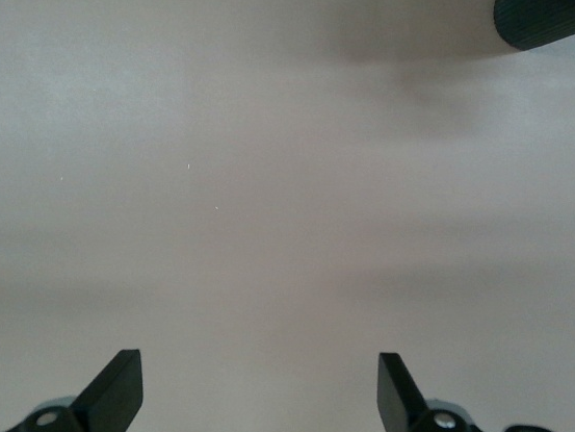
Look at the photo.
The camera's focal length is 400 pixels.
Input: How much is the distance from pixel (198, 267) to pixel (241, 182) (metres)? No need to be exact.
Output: 0.14 metres
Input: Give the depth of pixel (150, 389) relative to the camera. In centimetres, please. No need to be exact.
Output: 60 centimetres
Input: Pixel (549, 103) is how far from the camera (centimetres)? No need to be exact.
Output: 53 centimetres
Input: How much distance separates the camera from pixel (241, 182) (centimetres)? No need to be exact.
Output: 55 centimetres
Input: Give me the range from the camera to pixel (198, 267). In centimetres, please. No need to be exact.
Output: 57 centimetres
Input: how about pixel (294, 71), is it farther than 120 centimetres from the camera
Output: no
